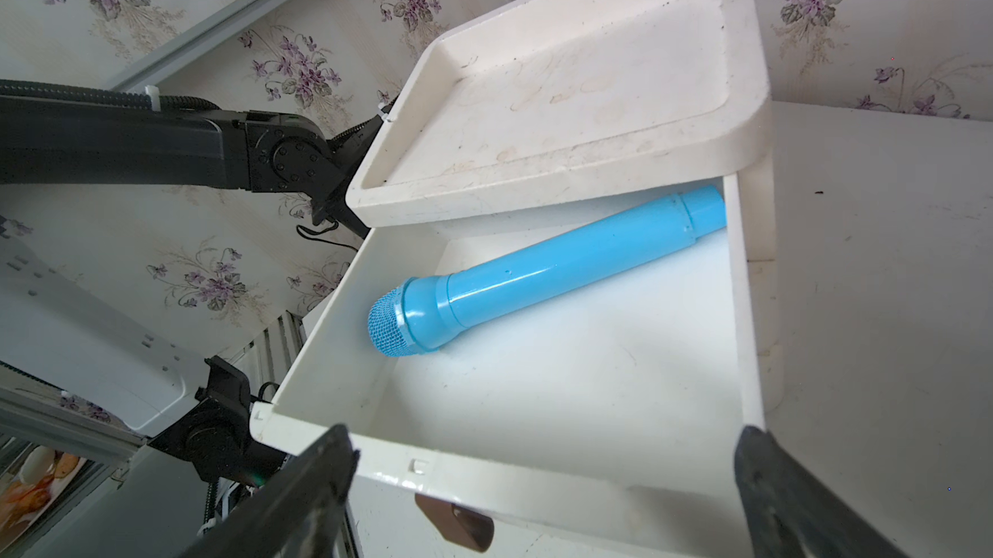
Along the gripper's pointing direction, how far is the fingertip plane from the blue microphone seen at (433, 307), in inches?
5.3 in
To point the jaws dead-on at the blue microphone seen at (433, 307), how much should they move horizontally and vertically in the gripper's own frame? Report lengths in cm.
left by 6.8 cm, down by 6.1 cm
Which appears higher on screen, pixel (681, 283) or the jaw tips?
pixel (681, 283)
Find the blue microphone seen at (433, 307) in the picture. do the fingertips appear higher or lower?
lower
